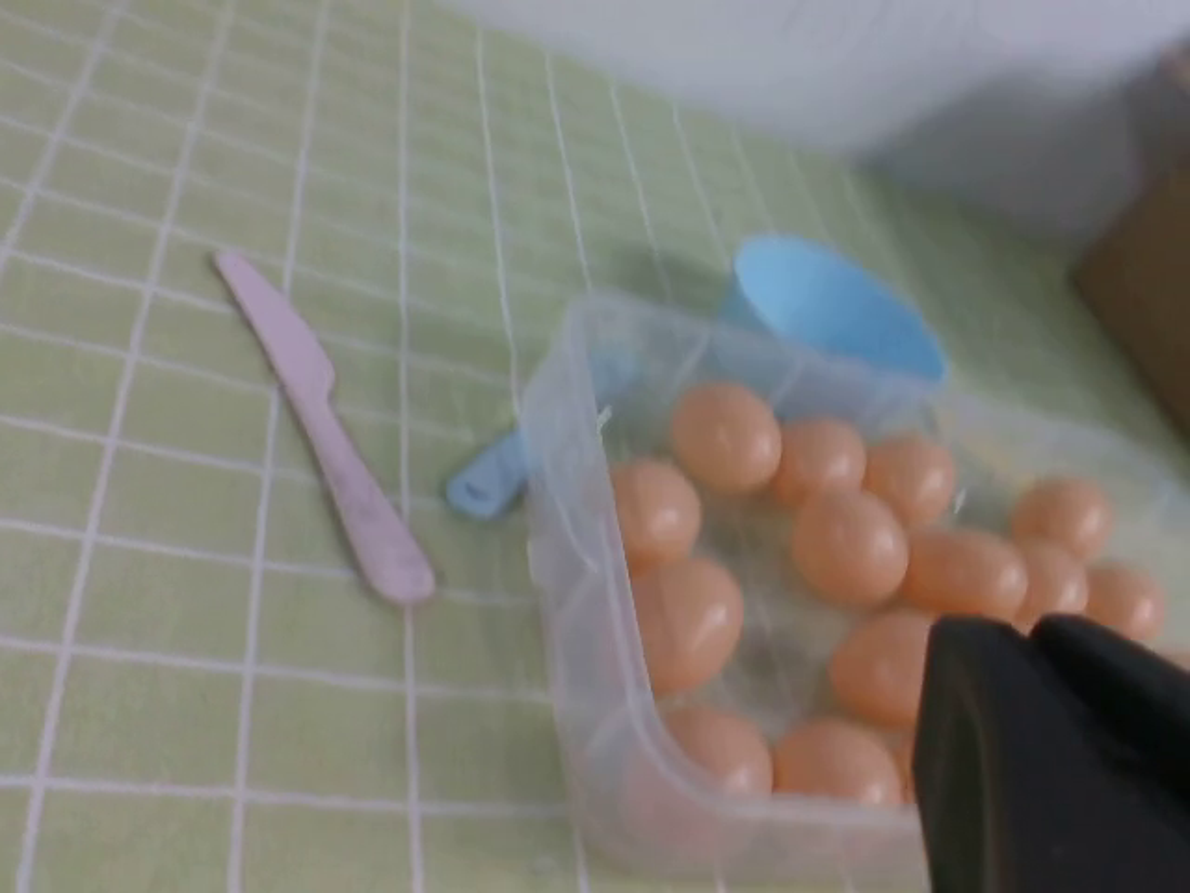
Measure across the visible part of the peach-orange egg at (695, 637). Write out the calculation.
Actual span ≈ 3.8 cm
Opposite edges: (676, 562), (706, 679)
Span in pixels = √((706 - 676)² + (679 - 562)²) = 121 px
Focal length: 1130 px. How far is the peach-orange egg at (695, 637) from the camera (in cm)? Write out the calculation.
Distance = focal length · actual span / span in pixels = 1130 · 3.8 / 121 = 35.5 cm
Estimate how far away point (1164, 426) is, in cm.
69.5
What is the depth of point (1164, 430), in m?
0.691
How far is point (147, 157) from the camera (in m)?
0.437
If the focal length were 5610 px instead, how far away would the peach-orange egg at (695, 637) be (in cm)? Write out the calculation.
Distance = focal length · actual span / span in pixels = 5610 · 3.8 / 121 = 176.2 cm
